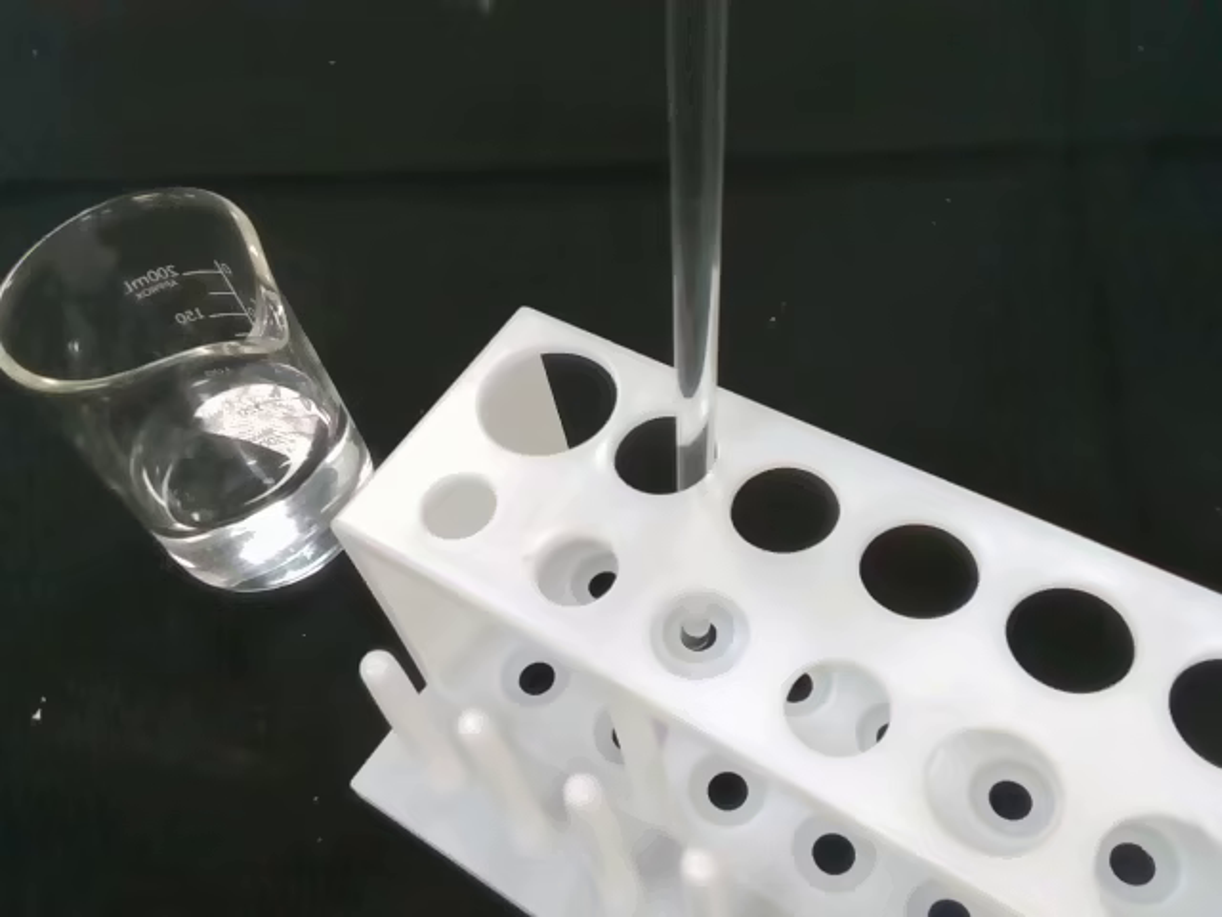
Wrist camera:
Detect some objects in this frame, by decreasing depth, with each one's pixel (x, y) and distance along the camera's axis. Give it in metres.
glass beaker: [155, 327], 0.331 m
white plastic test tube rack: [821, 673], 0.295 m

